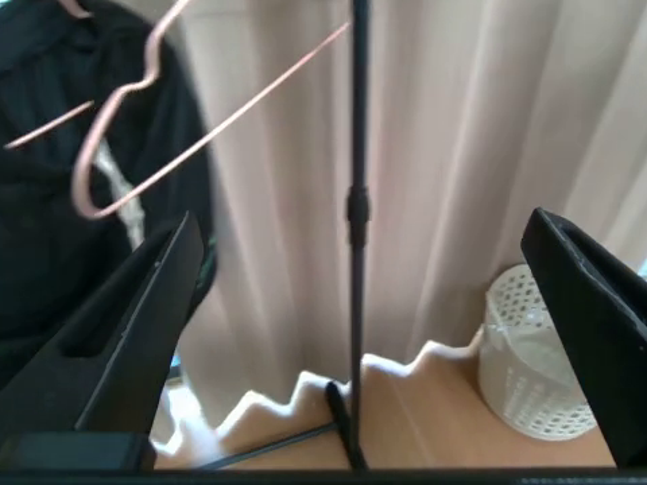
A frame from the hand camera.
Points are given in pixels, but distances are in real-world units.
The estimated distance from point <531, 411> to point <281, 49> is 96.3 centimeters.
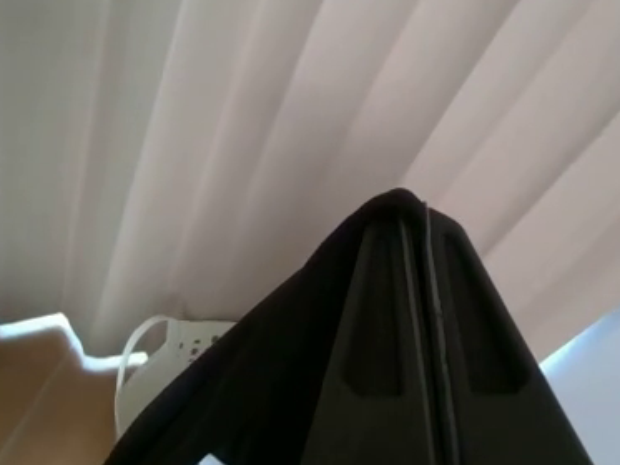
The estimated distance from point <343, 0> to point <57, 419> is 99.3 centimeters.
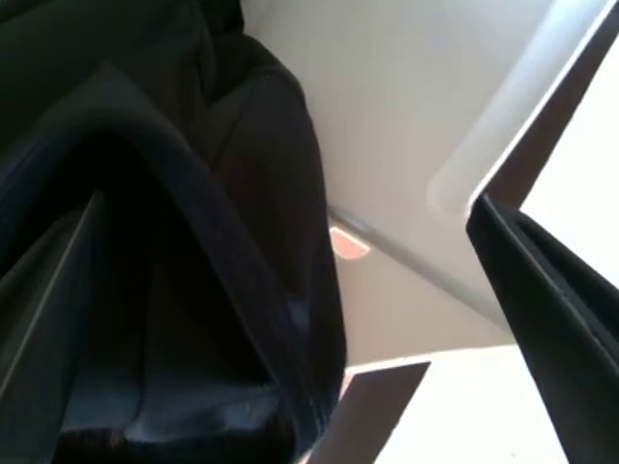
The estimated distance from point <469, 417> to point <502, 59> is 37.3 centimeters.
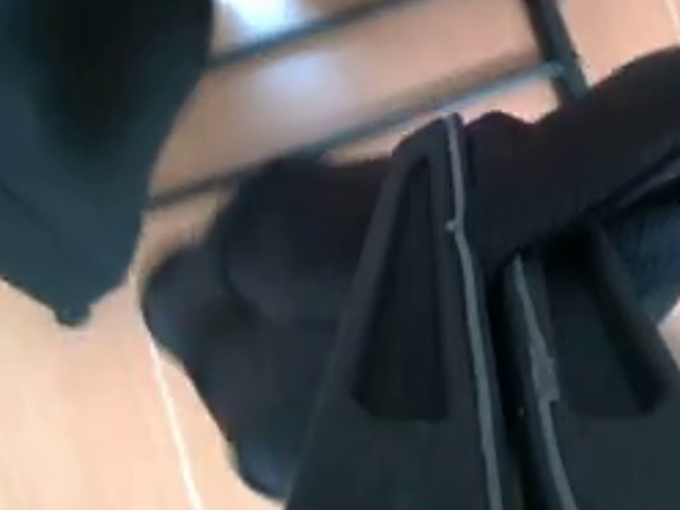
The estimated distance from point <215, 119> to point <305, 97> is 12.8 centimeters.
